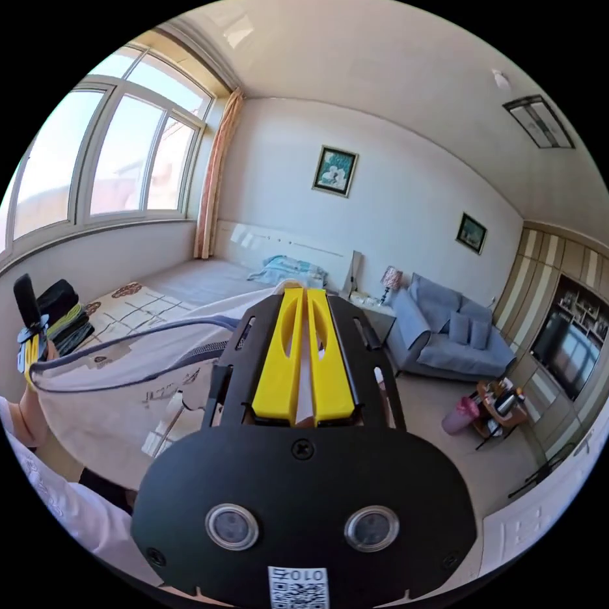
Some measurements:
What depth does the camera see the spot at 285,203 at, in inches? roughly 86 inches
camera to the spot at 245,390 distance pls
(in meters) roughly 0.06 meters
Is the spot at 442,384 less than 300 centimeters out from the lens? yes
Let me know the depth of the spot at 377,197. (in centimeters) roughly 203 centimeters
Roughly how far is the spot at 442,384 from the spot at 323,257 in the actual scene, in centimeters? roughly 237 centimeters
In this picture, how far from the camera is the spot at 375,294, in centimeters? roughly 245 centimeters
